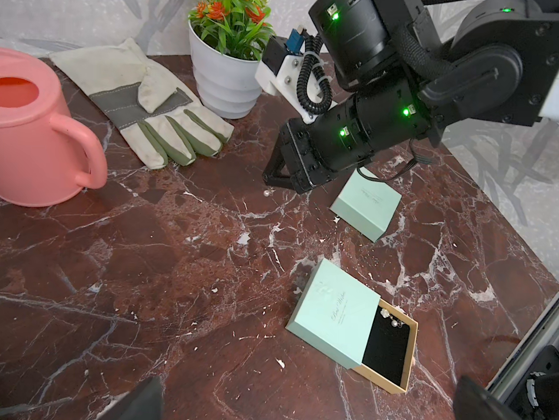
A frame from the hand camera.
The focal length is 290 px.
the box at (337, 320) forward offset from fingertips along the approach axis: 20.7 centimeters.
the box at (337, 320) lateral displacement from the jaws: 3.6 centimeters to the right.
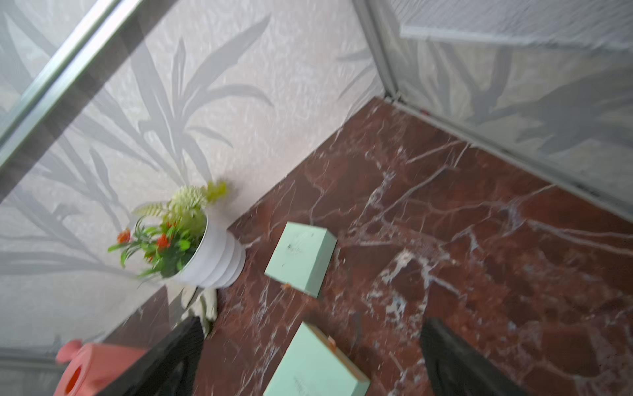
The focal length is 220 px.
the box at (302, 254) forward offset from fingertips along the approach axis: 21.3 centimeters.
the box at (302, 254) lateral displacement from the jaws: 1.4 centimeters to the left.
